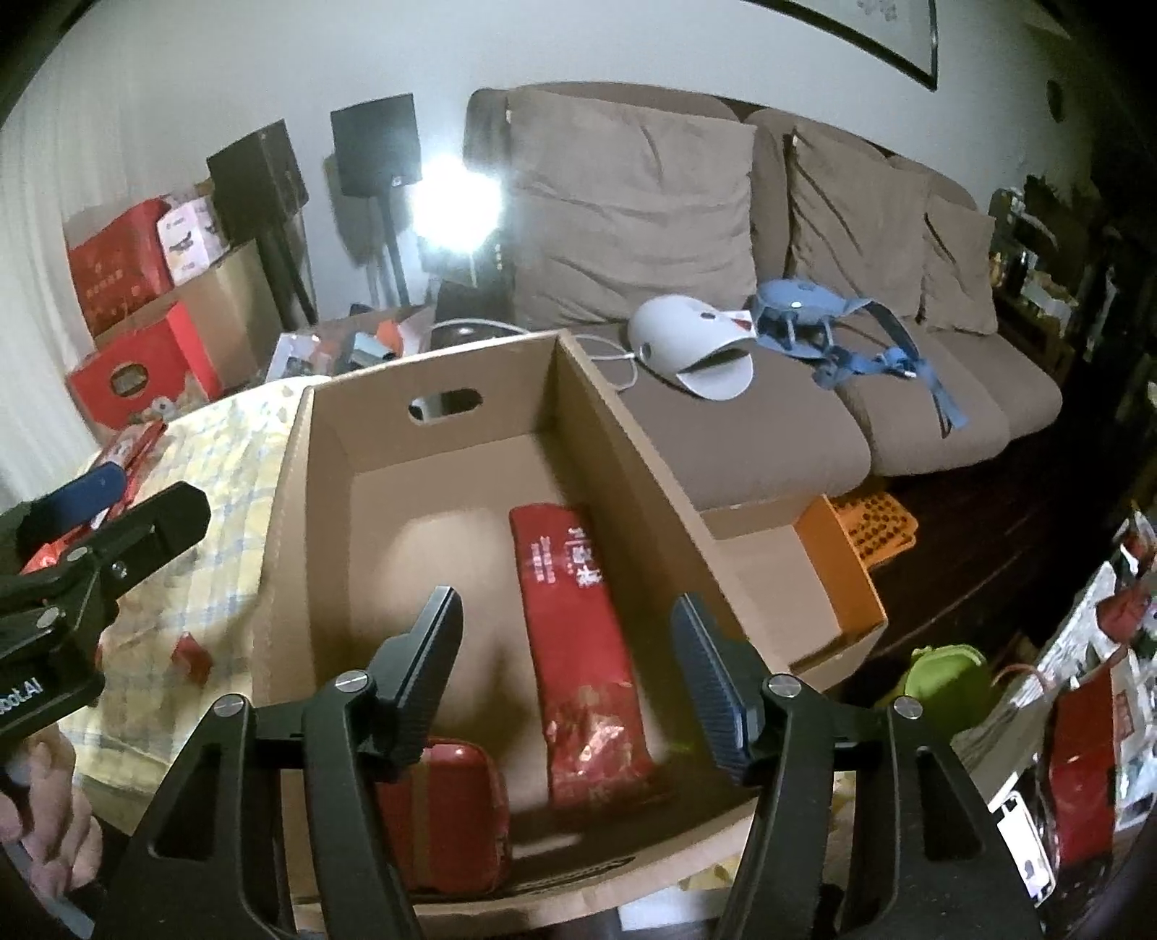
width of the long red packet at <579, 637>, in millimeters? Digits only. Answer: 62
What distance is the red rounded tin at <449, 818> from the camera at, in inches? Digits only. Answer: 5.8
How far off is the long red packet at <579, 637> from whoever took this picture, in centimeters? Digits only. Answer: 28.0
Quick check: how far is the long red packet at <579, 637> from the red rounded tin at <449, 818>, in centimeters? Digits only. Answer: 15.1
